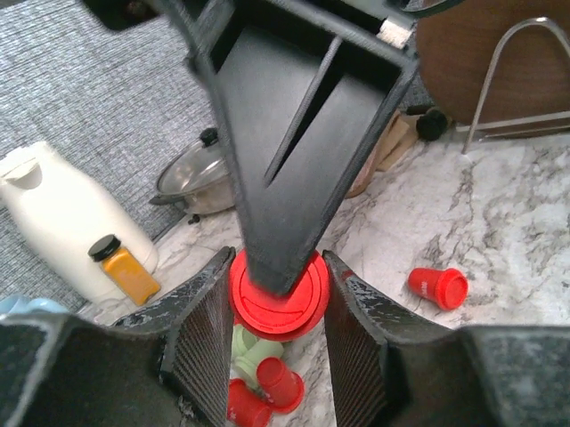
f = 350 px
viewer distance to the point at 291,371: 11.8 inches.
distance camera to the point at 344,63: 4.2 inches.
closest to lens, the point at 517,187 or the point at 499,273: The point at 499,273.
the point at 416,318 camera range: 3.1 inches.
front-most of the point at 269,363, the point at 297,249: The point at 297,249.
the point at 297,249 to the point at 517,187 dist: 15.0 inches.
